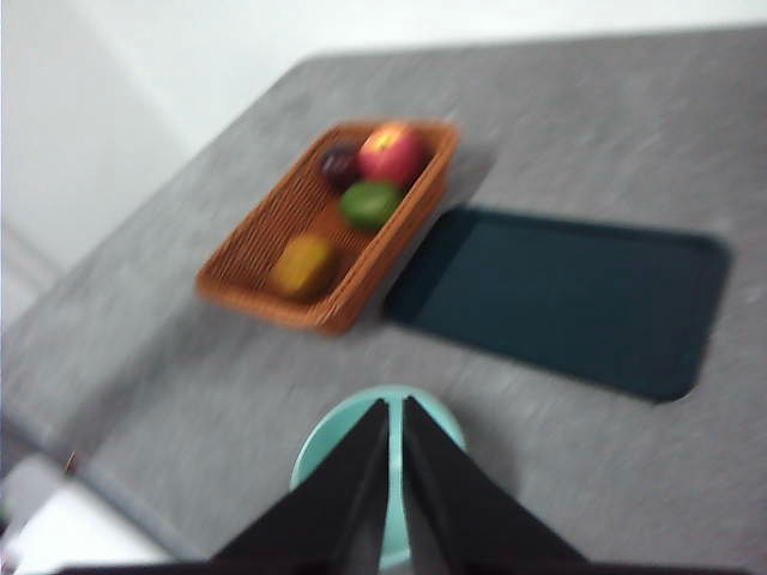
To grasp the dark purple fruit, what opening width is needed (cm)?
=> About 4.1 cm, judging by the image.
